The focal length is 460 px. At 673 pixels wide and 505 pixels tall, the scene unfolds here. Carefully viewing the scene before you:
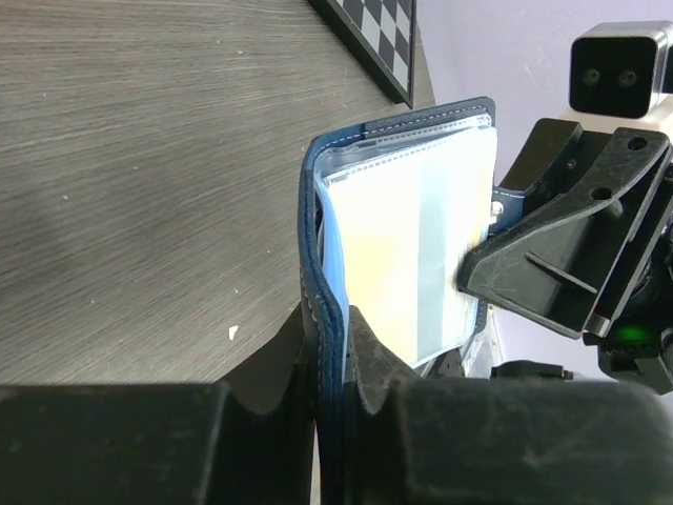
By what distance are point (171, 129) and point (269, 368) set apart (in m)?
0.232

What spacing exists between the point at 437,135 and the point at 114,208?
0.179 m

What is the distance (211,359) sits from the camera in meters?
0.286

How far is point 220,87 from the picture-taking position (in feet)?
1.037

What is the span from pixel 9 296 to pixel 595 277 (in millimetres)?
261

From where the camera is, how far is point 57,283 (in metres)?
0.213

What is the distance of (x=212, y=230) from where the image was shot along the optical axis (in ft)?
0.978

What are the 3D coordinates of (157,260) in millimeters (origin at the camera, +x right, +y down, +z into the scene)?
(-103, 5, 261)

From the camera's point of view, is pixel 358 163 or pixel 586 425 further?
pixel 358 163

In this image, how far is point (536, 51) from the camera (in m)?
0.623

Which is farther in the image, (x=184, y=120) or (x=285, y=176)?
(x=285, y=176)

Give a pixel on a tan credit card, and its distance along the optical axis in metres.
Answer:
(382, 268), 0.152 metres

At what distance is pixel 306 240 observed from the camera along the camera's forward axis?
4.45 inches

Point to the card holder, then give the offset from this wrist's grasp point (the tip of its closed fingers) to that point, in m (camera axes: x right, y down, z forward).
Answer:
(408,242), offset (0.028, -0.022, 0.004)

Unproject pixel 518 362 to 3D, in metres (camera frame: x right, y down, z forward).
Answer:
(0.204, 0.123, 0.507)

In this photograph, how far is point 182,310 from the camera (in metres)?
0.271

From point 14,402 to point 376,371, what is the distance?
0.063 metres

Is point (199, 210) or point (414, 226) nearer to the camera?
point (414, 226)

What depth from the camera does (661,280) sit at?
273 mm
